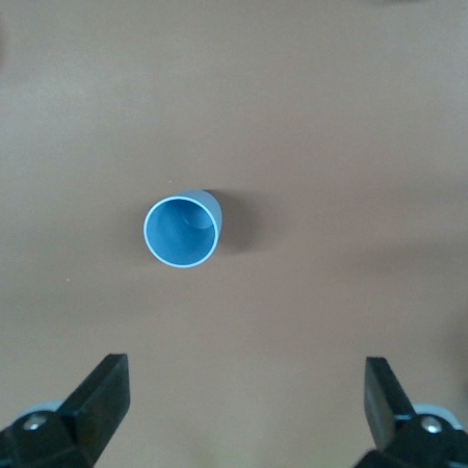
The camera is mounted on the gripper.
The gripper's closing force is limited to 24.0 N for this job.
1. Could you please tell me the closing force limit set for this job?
The closing force limit is 24.0 N.
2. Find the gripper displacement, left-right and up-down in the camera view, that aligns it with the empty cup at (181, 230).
Left 10.7 centimeters and up 0.6 centimeters.
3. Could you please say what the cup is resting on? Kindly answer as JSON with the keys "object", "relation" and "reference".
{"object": "blue cup", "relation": "on", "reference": "greyish-beige surface"}
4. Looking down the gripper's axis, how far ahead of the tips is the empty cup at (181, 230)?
35.1 centimeters.
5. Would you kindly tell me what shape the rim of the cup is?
Round, like a circle.
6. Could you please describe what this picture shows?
A blue cup rests on a plain greyish-beige surface, with two black gripper fingers visible at the bottom corners of the view.
